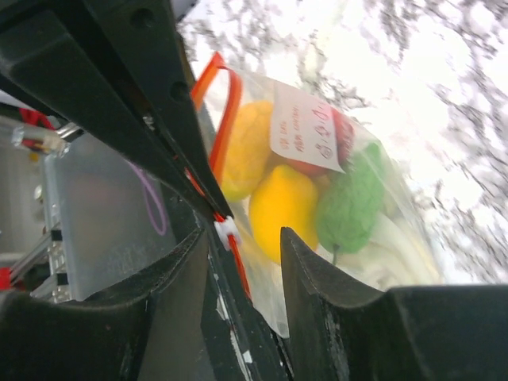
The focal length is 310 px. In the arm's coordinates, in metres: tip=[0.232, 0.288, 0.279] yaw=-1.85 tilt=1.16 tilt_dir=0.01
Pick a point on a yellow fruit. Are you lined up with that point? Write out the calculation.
Yellow fruit: at (236, 182)
Spot straight below the gripper: (374, 244)
Error right in the picture ~ -0.053 m
Error up in the picture ~ 0.044 m
Picture right, in the arm's axes = (cos(yaw), sin(yaw)) = (cos(-1.85), sin(-1.85)) = (-0.276, -0.961)
Picture up, in the arm's axes = (-sin(yaw), cos(yaw)) = (0.961, -0.276)
Move = error right * picture right + error up * picture up = -0.053 * (-0.276, -0.961) + 0.044 * (0.961, -0.276) = (0.057, 0.039) m
Target = tip + move = (0.232, 0.288) + (0.057, 0.039) = (0.289, 0.327) m
Length of the move = sqrt(0.057**2 + 0.039**2) = 0.069 m
Lined up (within 0.02 m)? 0.069 >= 0.02, so no
